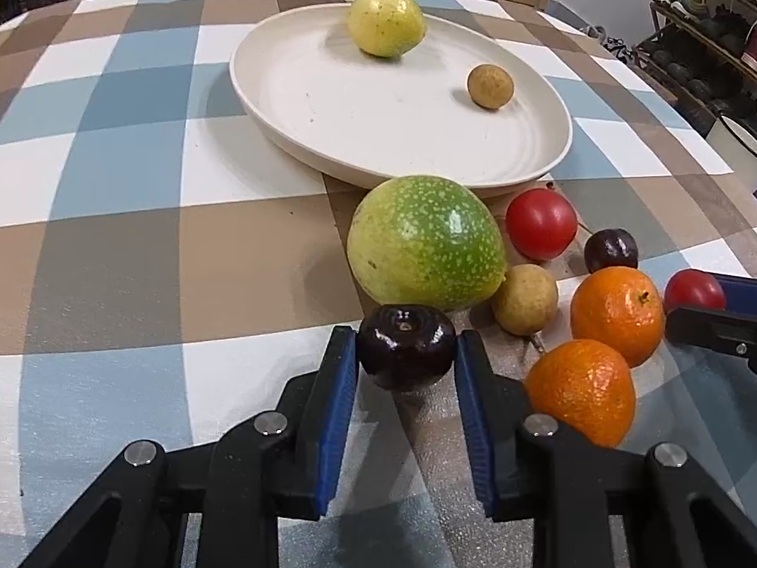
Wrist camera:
- width across the small brown round fruit located at 489,86 (inches): 1.1
- breadth of the dark cherry located at 407,345 (inches): 1.1
- the white plate located at 364,118 depth (inches): 9.1
